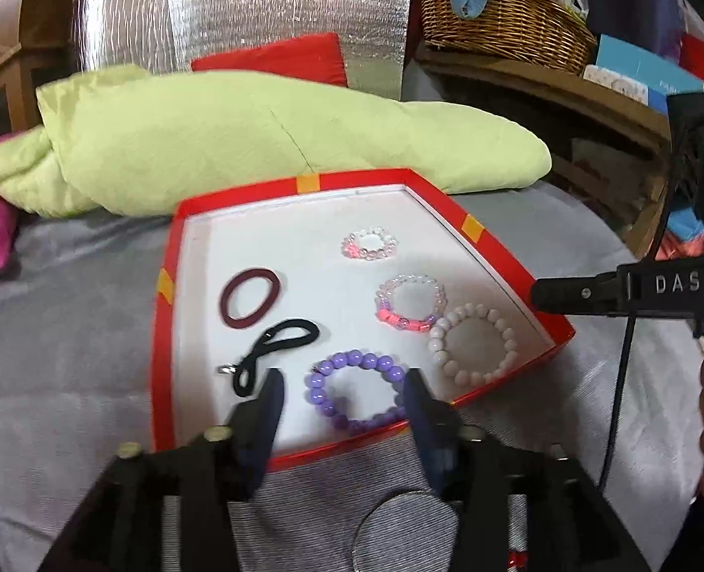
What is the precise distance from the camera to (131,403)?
5.91 inches

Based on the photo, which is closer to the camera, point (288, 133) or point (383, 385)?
point (383, 385)

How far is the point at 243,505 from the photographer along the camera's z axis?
0.117 m

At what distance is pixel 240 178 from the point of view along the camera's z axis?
294mm

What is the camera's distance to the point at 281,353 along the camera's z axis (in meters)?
0.185

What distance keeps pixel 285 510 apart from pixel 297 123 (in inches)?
13.14

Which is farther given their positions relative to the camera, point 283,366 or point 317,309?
point 317,309

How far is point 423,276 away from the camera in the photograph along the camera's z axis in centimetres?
24.0

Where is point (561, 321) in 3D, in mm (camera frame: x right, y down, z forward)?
(152, 24, 182)

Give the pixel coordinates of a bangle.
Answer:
(406, 542)

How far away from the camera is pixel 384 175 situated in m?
0.343

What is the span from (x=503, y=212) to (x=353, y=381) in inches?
12.84

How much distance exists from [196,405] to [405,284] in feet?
0.557

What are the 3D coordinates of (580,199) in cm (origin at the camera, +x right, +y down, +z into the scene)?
(64.7, -25.0, 66.0)

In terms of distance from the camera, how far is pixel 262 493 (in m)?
0.123

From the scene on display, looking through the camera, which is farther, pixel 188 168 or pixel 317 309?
pixel 188 168

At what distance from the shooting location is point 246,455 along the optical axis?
0.069 m

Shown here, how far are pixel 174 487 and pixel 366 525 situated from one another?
0.100 metres
